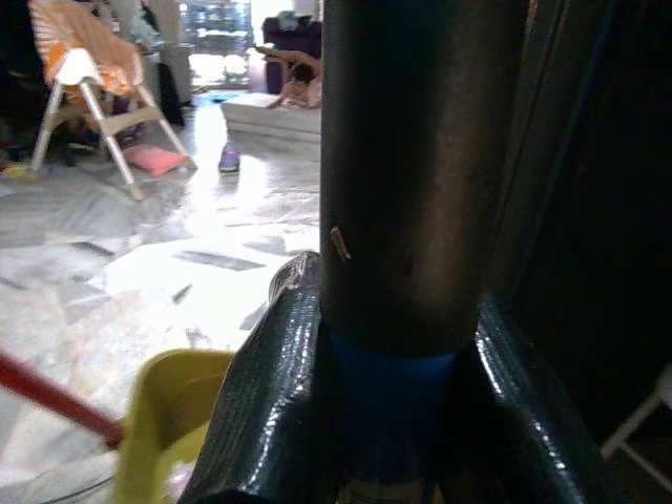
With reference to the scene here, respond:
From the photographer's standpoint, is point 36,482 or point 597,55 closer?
point 597,55

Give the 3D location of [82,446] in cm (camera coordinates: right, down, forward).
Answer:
(-54.2, 42.8, 89.9)

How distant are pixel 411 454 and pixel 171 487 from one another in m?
0.640

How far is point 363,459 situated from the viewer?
0.068 meters

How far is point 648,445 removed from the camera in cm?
86.9

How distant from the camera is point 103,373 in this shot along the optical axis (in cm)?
107.4

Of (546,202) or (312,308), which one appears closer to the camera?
(312,308)

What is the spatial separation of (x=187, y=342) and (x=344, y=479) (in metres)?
1.218

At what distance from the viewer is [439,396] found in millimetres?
64

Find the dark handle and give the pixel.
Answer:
(410, 158)

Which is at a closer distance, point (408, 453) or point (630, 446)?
point (408, 453)

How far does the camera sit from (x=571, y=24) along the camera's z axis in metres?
0.471

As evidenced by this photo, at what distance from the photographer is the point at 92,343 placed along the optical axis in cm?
116.0

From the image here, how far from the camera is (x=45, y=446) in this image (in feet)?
2.940

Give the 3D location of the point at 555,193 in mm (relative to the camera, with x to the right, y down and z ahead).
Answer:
(296, -70, 579)

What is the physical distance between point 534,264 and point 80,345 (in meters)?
1.144

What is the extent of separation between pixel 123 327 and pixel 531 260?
110.4cm

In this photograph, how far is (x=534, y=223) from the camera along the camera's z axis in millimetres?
597
